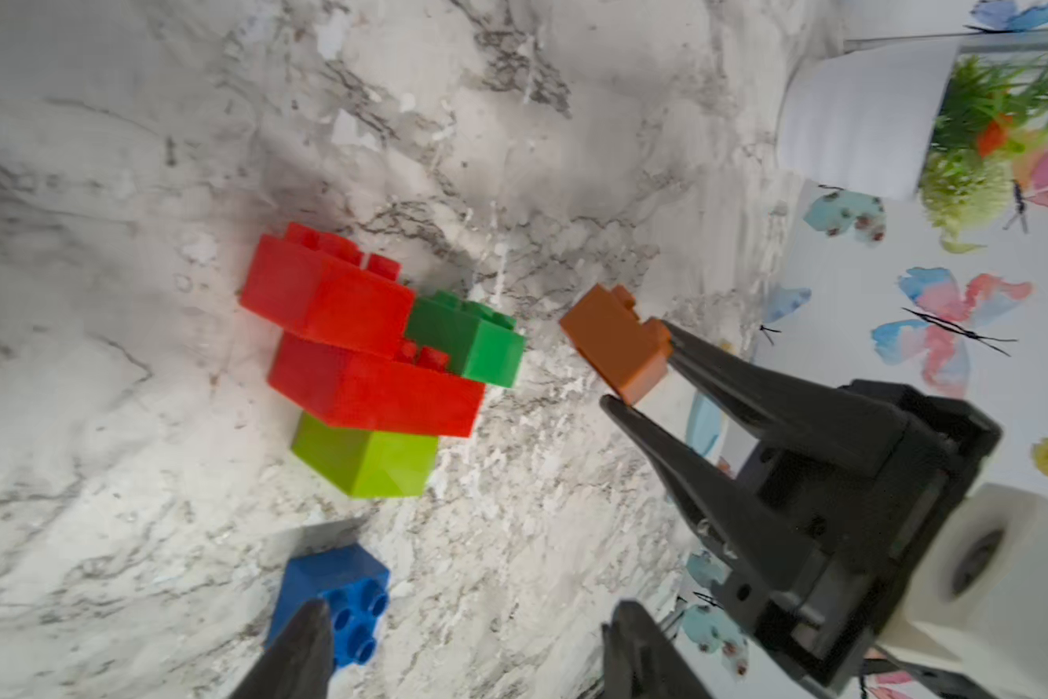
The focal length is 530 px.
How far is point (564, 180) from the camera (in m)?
0.251
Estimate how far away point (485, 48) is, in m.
0.190
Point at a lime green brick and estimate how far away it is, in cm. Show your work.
Pixel: (378, 464)
Edges: (291, 447), (429, 473)
Size in pixels = √((429 − 291)² + (473 − 447)²) = 140 px
Real size ≈ 4.4 cm
Depth = focal length × real size / size in pixels = 530 × 4.4 / 140 = 16.7 cm
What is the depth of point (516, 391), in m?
0.263
